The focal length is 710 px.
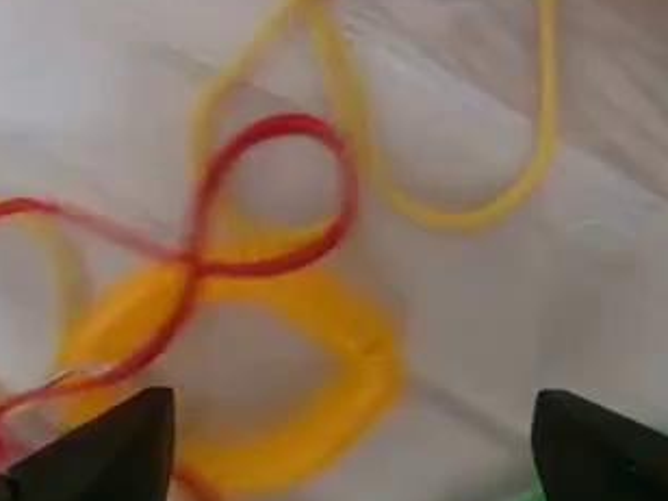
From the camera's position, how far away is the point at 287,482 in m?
0.123

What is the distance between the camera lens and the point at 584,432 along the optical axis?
9.0cm

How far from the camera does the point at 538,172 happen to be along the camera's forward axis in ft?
0.364

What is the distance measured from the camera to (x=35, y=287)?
12.1 centimetres

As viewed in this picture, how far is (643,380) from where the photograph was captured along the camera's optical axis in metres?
0.116

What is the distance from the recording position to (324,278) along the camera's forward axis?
0.117m

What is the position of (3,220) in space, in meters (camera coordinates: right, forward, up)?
(-0.058, 0.120, 0.005)

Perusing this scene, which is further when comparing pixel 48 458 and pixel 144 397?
pixel 144 397

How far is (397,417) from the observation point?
12.0 centimetres

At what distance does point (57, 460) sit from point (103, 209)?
52 mm

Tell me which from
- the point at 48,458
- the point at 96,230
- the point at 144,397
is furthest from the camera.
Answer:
the point at 96,230

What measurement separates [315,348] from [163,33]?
0.185 ft

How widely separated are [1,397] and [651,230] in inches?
4.57

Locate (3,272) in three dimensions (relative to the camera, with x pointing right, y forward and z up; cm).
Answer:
(-5.9, 12.1, -0.4)

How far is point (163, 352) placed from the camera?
0.398ft

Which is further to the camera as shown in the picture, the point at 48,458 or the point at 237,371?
the point at 237,371

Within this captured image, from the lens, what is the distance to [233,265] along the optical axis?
0.118 m

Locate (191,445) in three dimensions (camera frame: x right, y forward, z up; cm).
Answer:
(-2.6, 12.4, -3.6)

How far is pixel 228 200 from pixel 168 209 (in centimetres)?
1.1

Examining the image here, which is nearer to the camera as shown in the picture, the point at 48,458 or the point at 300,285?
the point at 48,458

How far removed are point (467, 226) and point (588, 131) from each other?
0.89 inches

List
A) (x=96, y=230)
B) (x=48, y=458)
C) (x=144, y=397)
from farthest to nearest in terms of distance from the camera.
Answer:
1. (x=96, y=230)
2. (x=144, y=397)
3. (x=48, y=458)

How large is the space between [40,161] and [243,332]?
0.045 m
